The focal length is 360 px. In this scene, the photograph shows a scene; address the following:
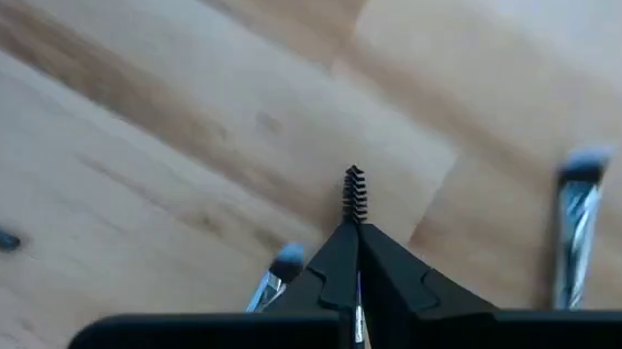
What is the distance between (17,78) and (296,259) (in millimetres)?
103

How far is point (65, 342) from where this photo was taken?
117mm

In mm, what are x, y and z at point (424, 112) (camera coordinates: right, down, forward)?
(36, -20, 113)

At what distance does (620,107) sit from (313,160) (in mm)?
102

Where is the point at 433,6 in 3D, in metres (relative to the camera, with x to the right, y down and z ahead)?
(0.039, -0.053, 0.112)

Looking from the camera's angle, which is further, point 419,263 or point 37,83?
point 37,83

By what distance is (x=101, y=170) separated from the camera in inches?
4.53

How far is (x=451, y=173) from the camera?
0.114 m

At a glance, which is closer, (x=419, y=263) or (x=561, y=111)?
(x=419, y=263)

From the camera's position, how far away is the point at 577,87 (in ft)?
0.367

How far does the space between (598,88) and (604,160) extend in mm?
24

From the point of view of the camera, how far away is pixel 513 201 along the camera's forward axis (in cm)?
11.4

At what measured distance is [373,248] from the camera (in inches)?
3.35

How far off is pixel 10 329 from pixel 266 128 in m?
0.104

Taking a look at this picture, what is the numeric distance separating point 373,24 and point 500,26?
4.1 cm

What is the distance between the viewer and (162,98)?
11.4 cm

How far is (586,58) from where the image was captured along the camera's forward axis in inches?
4.39

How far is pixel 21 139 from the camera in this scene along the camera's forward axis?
0.377 ft

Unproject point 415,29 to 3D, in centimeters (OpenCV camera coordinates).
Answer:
(3.3, -4.6, 11.2)

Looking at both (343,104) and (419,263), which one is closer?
(419,263)

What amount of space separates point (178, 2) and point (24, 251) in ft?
0.302
